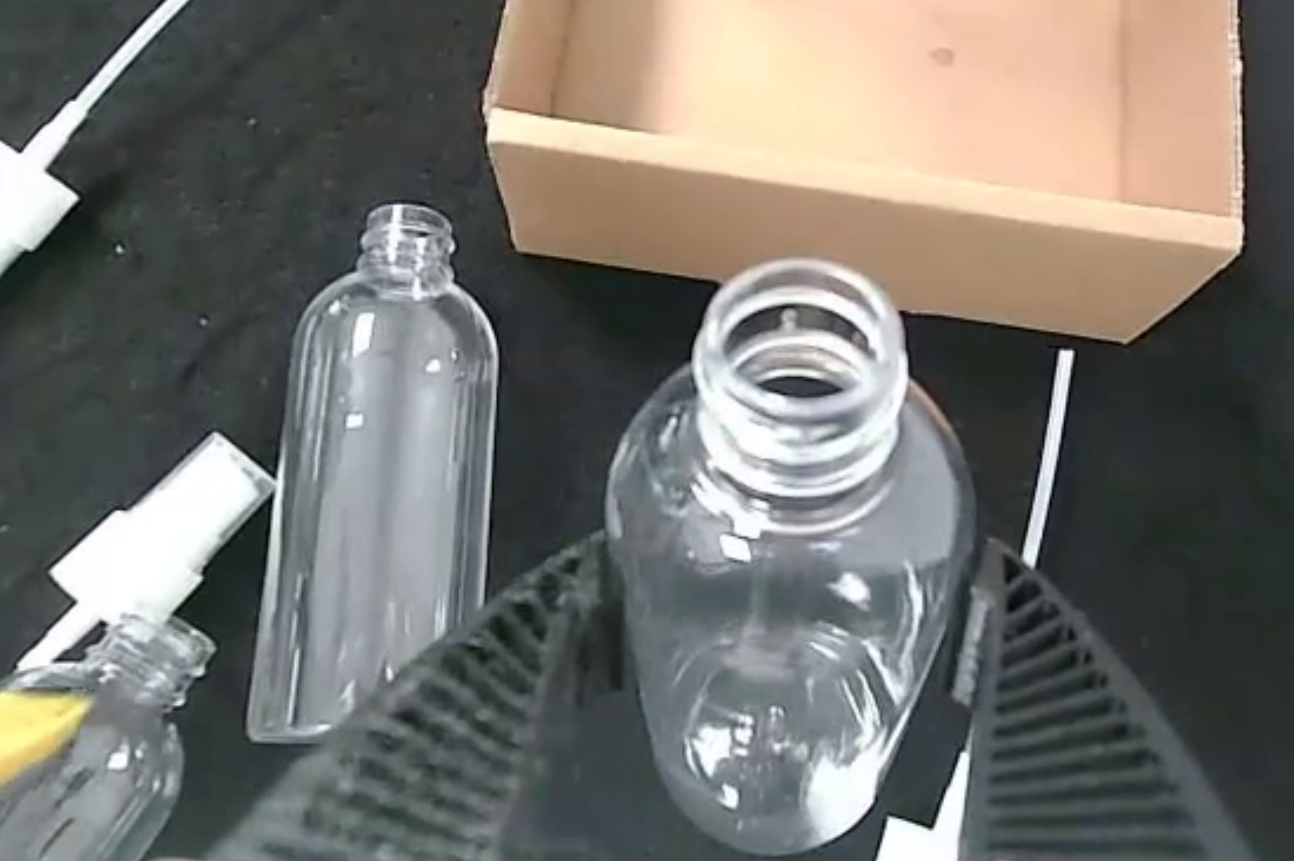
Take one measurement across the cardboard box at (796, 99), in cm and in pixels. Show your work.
True span: about 14.9 cm
Edge pixels: (485, 99), (1238, 99)
Span in pixels = 1238 - 485 = 753 px
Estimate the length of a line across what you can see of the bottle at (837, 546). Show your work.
True span: about 4.1 cm
Edge pixels: (623, 589), (972, 520)
Span in pixels = sqrt((972 - 623)^2 + (589 - 520)^2) = 356 px
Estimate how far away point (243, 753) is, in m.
0.214
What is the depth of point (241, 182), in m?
0.250
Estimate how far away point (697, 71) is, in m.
0.267
